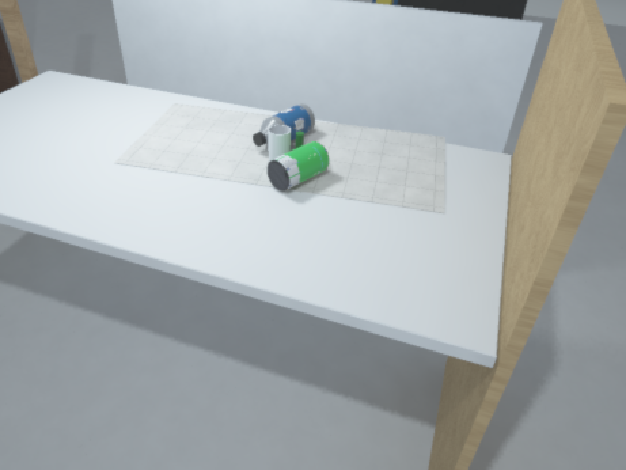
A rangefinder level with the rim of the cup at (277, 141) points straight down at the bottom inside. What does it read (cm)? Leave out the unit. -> 7.0
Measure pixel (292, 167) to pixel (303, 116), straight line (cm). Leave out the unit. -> 22.5
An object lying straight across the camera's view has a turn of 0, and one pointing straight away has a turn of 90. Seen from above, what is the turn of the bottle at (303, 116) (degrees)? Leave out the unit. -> 50
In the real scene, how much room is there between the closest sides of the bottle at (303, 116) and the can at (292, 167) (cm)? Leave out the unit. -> 7.2
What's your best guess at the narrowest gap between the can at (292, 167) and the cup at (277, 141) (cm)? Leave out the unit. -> 2.9
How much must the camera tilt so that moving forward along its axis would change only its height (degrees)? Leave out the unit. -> 51
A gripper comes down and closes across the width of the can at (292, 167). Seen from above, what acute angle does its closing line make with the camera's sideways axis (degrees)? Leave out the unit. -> 42
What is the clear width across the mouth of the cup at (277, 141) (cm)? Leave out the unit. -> 4.5
